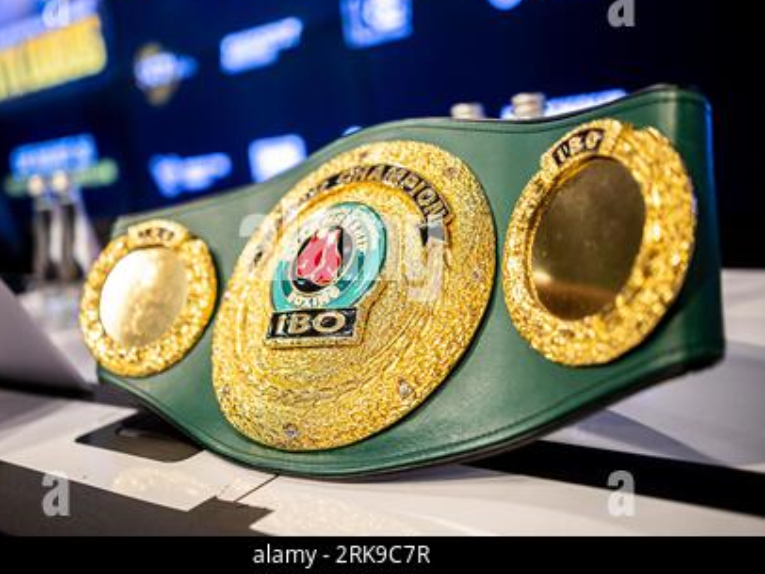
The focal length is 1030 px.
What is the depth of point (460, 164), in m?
0.792
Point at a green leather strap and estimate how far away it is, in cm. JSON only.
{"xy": [496, 354], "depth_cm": 72.1}
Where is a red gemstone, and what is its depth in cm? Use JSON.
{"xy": [321, 258], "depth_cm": 82.1}
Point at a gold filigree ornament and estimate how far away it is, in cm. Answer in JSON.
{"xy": [353, 296], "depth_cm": 79.0}
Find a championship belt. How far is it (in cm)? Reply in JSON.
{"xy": [421, 290], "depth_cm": 76.9}
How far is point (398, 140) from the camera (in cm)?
84.4
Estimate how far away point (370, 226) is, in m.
0.808
